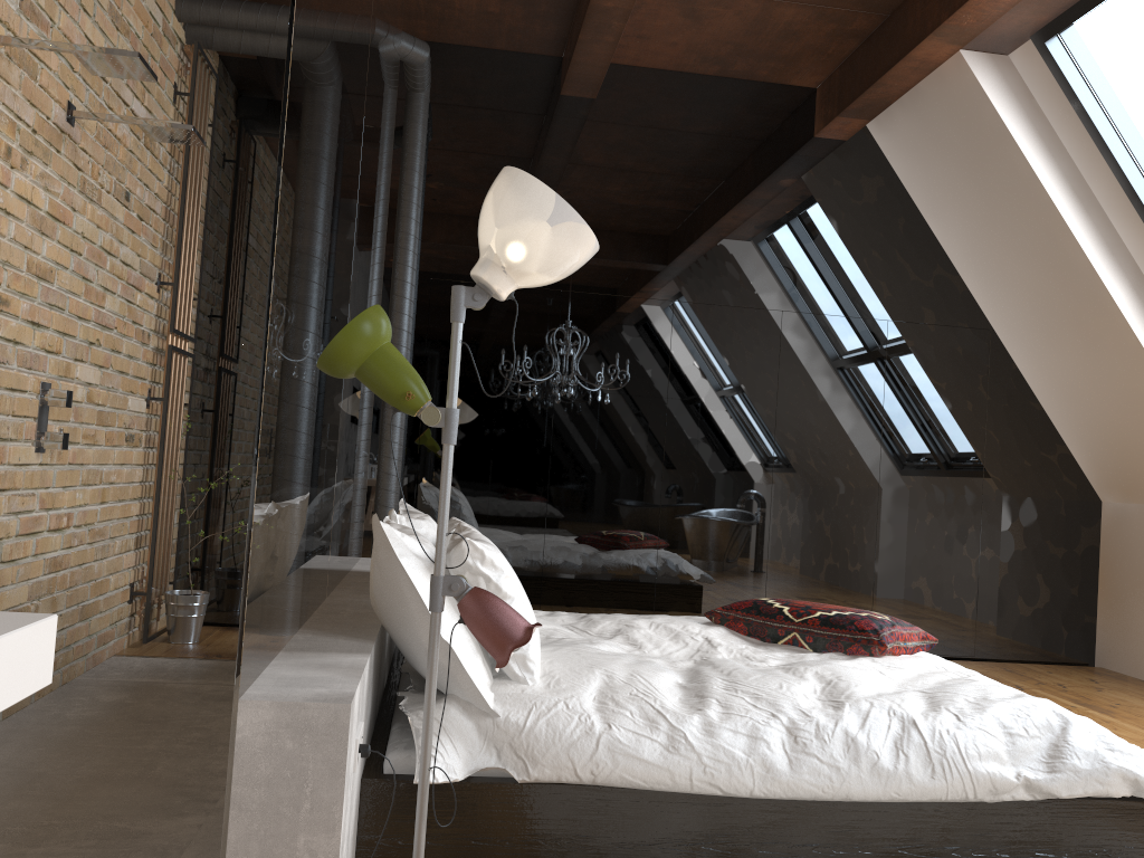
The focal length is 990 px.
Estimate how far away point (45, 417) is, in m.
3.424
